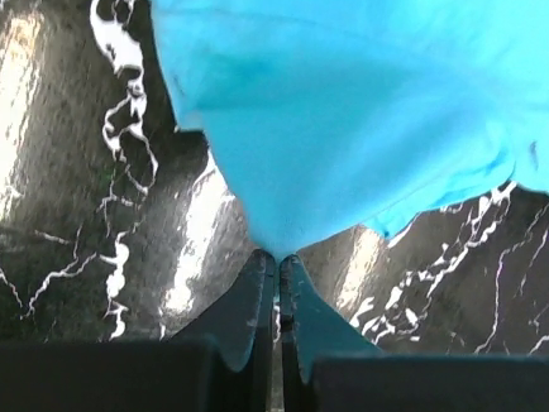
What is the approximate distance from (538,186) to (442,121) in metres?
0.087

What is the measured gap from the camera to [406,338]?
302 millimetres

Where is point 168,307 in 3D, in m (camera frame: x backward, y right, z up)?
(-0.258, -0.055, -0.053)

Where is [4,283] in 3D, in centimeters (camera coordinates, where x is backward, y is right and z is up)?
(-23.5, -12.8, -3.7)

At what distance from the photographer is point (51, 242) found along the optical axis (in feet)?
0.768

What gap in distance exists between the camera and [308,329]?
0.086m

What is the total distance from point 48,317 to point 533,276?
0.940 feet

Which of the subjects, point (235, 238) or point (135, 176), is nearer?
point (135, 176)

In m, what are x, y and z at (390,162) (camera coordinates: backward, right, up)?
(-0.217, 0.051, 0.019)

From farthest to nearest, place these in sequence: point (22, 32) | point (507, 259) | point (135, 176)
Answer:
point (507, 259)
point (135, 176)
point (22, 32)

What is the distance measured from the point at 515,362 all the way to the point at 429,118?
0.690ft

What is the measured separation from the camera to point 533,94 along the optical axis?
0.262 metres

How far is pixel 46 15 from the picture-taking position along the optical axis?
205 millimetres

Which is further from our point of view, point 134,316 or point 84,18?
point 134,316

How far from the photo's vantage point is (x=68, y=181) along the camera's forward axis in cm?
22.8

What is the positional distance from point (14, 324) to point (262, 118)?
0.157 meters

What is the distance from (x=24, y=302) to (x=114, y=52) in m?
0.127

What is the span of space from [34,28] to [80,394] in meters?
0.213

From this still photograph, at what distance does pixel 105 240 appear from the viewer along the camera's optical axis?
24.0cm

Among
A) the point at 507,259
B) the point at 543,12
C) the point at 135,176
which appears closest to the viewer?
the point at 135,176

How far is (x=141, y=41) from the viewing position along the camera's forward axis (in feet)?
0.712

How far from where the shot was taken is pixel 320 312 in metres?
0.097

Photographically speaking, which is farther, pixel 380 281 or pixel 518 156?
pixel 380 281
